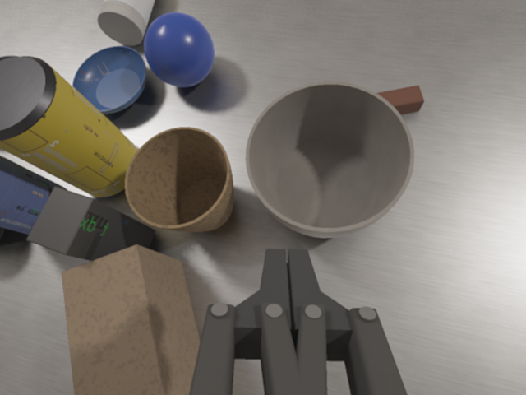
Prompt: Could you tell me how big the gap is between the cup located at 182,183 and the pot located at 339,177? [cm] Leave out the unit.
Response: 1.1

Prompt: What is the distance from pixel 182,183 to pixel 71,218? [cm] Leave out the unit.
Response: 10.3

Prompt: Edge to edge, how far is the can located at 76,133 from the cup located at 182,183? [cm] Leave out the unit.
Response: 3.9

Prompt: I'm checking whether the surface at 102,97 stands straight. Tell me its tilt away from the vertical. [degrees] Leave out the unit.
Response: 90

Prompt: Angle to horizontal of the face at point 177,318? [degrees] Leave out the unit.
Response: 90

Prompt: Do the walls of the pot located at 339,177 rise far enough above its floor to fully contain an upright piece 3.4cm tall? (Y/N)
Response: Y

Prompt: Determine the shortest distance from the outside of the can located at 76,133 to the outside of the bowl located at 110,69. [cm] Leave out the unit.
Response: 1.8

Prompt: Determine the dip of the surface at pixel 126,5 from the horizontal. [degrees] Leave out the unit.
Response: 37

